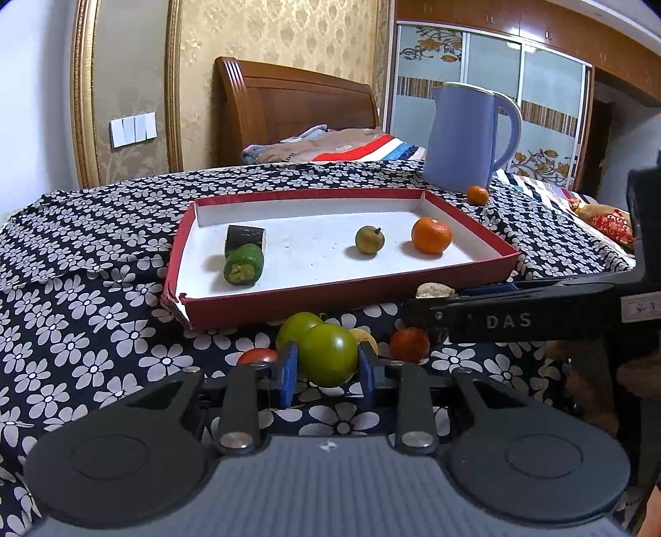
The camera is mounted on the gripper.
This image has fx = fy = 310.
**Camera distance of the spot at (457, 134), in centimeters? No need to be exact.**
54 cm.

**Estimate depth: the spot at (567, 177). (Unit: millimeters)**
2630 mm.

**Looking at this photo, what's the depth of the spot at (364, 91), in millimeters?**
2269 mm.

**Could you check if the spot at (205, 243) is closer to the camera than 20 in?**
Yes.

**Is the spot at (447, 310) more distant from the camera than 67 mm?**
Yes.

